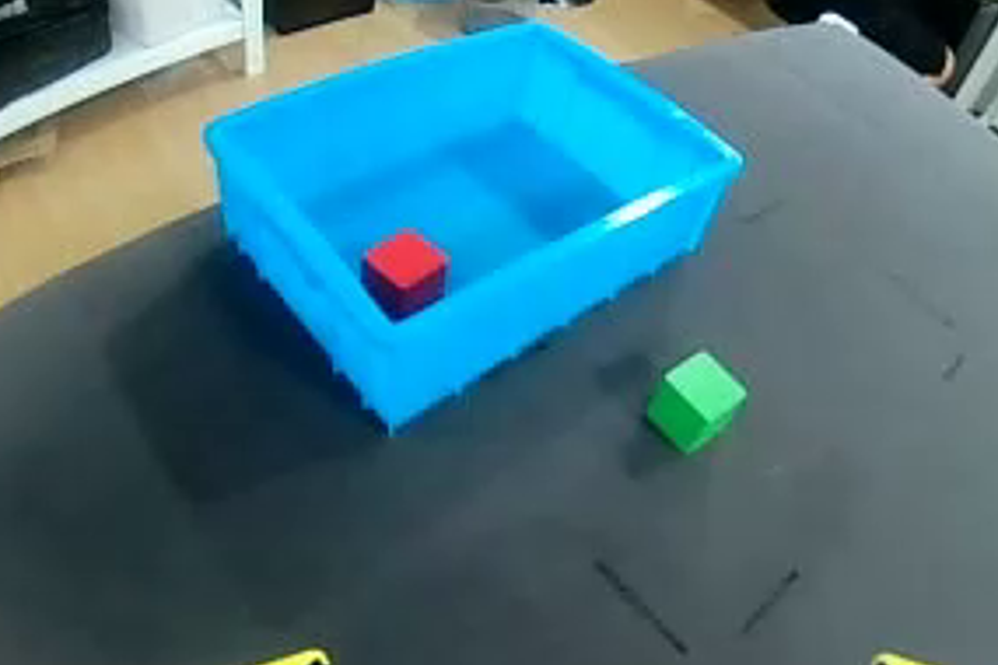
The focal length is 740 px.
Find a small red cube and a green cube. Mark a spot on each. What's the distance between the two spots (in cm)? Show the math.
Small red cube: pixel (404, 274), depth ≈ 32.0 cm
Green cube: pixel (698, 397), depth ≈ 32.4 cm
Gap in the image plane ≈ 14.2 cm
Depth gap = 32.4 - 32.0 = 0.4 cm
Total distance = √(gap in the image plane² + depth gap²) = √(14.2² + 0.4²) = 14.2 cm
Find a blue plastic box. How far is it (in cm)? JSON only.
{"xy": [558, 180], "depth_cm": 43.2}
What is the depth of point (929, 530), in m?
0.35
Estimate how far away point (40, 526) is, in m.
0.24
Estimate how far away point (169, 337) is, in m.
0.31
